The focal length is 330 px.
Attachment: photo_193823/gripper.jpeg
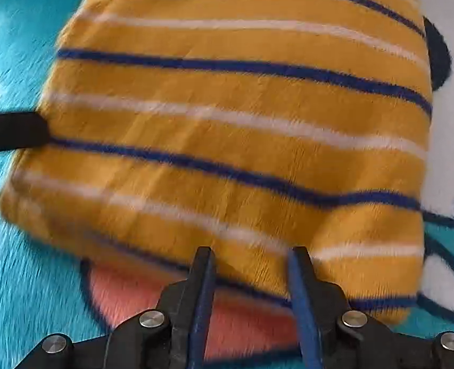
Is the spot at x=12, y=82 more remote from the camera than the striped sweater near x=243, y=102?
yes

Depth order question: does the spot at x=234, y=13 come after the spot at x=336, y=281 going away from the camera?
yes

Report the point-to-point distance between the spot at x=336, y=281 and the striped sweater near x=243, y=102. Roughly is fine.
77 millimetres

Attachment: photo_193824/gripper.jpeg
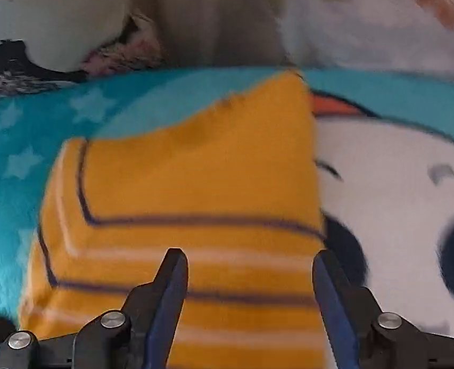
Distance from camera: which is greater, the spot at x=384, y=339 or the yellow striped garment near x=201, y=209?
the yellow striped garment near x=201, y=209

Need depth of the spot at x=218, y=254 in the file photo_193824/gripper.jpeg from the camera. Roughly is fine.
173 millimetres

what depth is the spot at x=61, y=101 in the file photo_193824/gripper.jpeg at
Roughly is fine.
359 millimetres

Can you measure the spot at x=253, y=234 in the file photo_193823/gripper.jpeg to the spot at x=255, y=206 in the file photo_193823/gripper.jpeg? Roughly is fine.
10 millimetres

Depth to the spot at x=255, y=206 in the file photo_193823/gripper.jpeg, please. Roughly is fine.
124 millimetres

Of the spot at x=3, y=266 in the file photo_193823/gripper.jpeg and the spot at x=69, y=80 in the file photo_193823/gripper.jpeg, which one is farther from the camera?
the spot at x=3, y=266 in the file photo_193823/gripper.jpeg

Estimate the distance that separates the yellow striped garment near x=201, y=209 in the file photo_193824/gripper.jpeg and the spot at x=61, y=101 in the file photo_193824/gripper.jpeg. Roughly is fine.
280 millimetres

